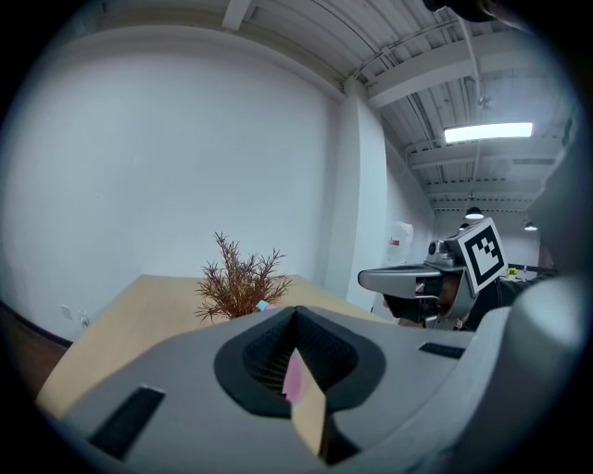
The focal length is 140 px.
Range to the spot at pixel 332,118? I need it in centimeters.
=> The spot at pixel 332,118 sits about 121.2 centimeters away.
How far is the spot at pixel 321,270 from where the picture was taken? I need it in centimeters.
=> 119.4 centimeters from the camera.
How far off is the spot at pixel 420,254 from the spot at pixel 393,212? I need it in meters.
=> That's roughly 1.945 meters.
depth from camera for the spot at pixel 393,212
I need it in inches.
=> Looks like 73.9 inches.
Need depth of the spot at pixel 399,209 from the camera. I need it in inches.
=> I'd estimate 78.9 inches.
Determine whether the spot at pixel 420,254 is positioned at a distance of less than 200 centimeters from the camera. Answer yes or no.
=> No
